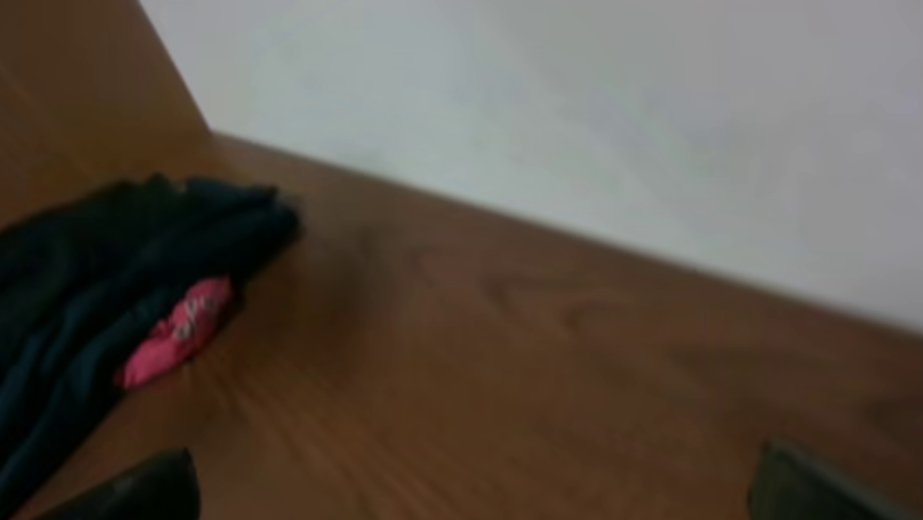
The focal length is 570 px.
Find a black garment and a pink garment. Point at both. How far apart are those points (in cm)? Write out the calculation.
Black garment: at (40, 312), depth ≈ 54.5 cm
Pink garment: at (183, 333), depth ≈ 57.1 cm
Offset across the image ≈ 12.9 cm
Depth offset = 57.1 - 54.5 = 2.6 cm
Straight-line distance = √(offset across the image² + depth offset²) = √(12.9² + 2.6²) = 13.2 cm
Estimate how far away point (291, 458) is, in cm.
47.2
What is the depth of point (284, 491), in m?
0.450
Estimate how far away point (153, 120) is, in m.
0.946
